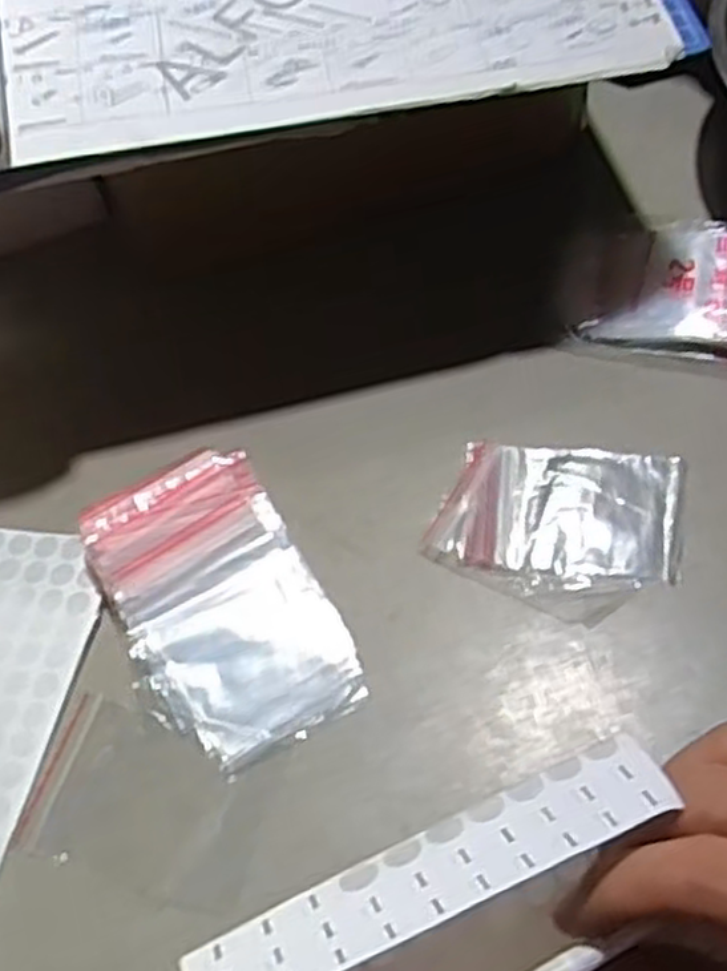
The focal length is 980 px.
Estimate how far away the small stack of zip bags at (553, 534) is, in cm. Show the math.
Opposite edges: (421, 541), (679, 541)
True size ≈ 10.8 cm
Apparent size = 679 - 421 = 258 px
Distance = focal length * true size / apparent size = 980 * 10.8 / 258 = 41.0 cm
